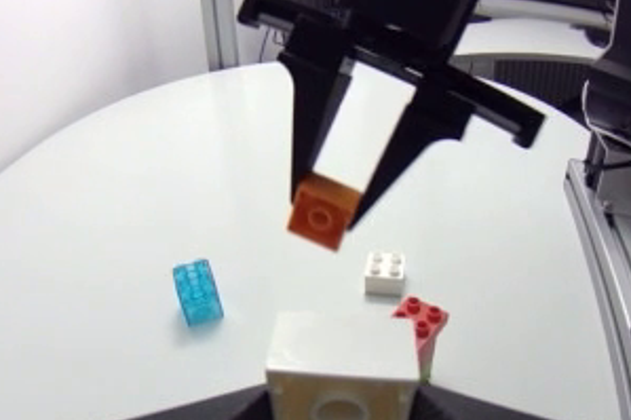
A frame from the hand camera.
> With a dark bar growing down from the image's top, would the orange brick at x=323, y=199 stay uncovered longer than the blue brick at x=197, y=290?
no
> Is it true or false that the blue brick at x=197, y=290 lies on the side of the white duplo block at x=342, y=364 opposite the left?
false
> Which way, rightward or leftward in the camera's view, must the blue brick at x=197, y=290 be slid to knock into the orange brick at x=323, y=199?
rightward
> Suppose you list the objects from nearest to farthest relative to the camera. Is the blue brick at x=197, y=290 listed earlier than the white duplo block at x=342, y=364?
no
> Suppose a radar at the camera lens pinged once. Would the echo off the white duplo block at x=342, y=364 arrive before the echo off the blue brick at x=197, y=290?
yes
